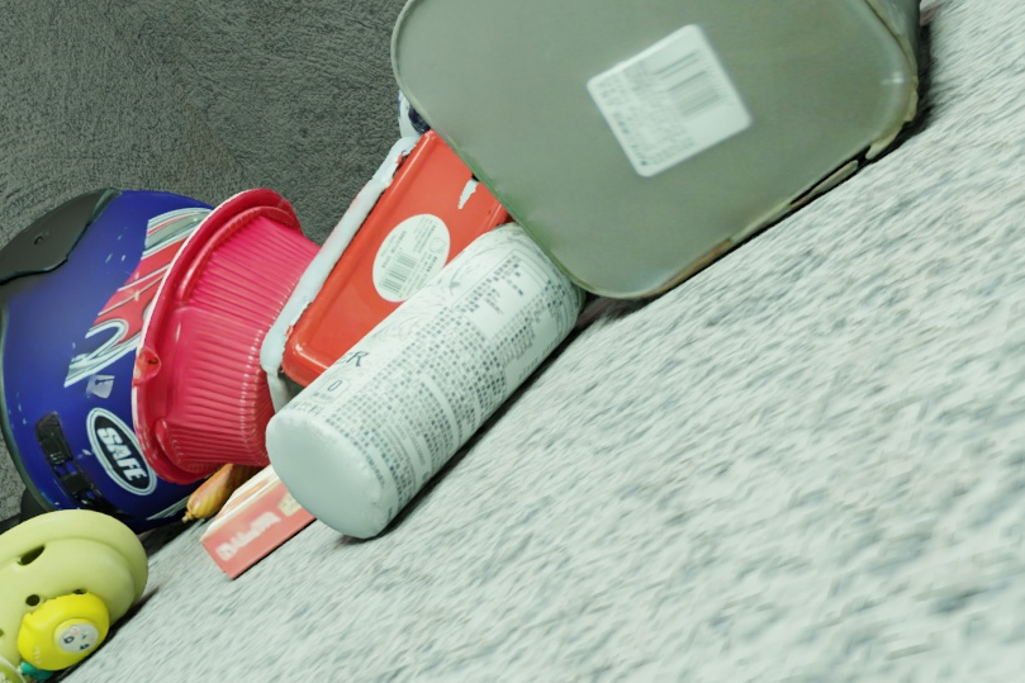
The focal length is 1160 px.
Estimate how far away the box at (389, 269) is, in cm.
69.6
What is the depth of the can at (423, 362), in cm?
46.8
